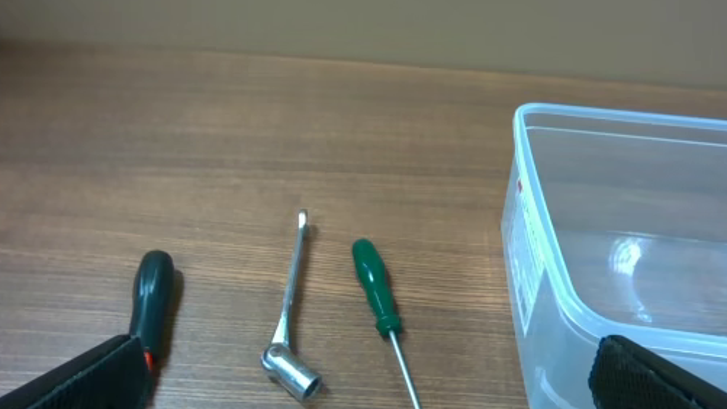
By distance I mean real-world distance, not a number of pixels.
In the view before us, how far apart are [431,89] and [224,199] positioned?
0.283 m

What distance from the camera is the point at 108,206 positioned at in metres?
0.366

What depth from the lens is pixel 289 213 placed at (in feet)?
1.204

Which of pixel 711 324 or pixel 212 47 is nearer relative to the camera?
pixel 711 324

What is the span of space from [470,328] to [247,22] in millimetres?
469

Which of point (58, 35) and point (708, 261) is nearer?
point (708, 261)

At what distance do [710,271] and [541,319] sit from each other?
207 mm

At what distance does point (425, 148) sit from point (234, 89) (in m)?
0.231

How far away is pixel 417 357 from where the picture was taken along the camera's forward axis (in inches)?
10.75

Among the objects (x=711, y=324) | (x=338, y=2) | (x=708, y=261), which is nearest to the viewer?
(x=711, y=324)

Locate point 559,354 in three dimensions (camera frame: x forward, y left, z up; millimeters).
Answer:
(190, -79, -61)

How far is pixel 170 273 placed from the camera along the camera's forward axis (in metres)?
0.296

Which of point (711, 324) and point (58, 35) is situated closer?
point (711, 324)

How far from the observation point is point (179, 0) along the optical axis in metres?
0.570

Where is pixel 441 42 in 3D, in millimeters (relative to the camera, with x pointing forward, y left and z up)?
(574, -97, 200)

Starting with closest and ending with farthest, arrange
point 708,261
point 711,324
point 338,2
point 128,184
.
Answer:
point 711,324 → point 708,261 → point 128,184 → point 338,2

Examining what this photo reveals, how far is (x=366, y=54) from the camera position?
59.3 centimetres

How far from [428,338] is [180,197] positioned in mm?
223

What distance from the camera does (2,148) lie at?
421mm

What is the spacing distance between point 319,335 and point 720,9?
0.580 metres

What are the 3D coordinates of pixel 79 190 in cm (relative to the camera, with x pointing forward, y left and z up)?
(38.0, 22.8, 1.1)

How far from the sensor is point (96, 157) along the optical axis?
16.41 inches

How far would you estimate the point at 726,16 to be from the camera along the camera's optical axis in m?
0.524
